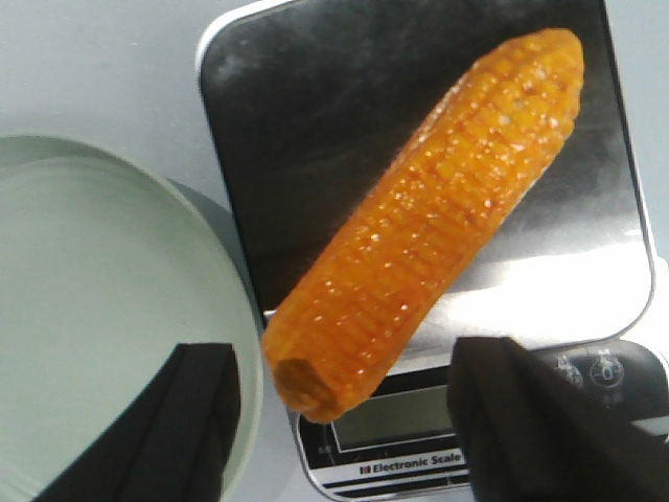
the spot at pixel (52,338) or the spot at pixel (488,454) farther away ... spot at pixel (52,338)
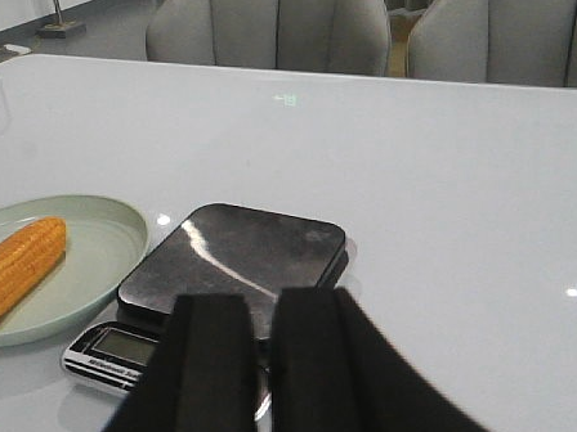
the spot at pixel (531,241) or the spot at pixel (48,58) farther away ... spot at pixel (48,58)
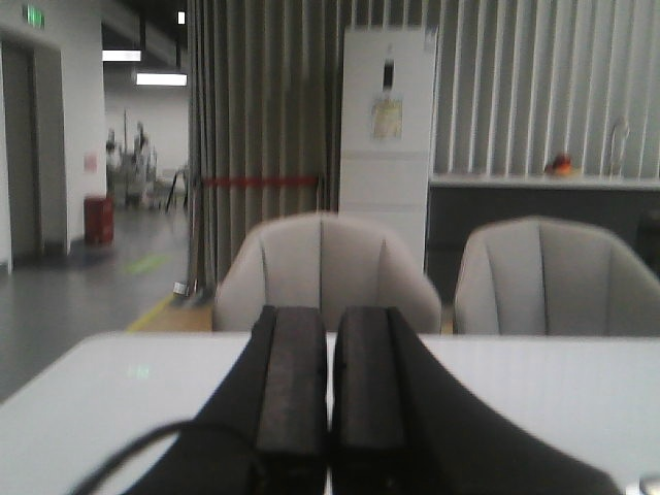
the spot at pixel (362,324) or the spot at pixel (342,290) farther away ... spot at pixel (342,290)
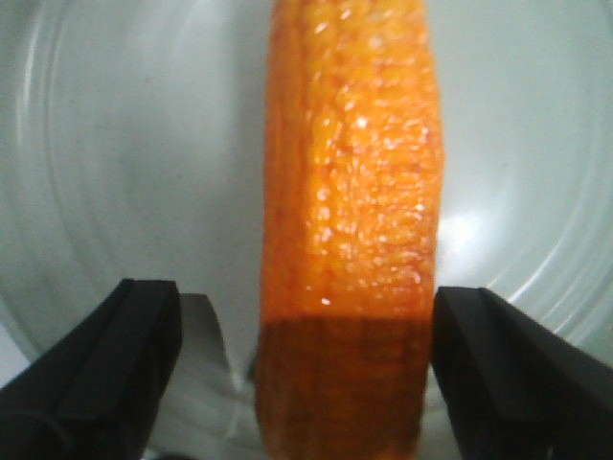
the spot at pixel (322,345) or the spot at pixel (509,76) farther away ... spot at pixel (509,76)
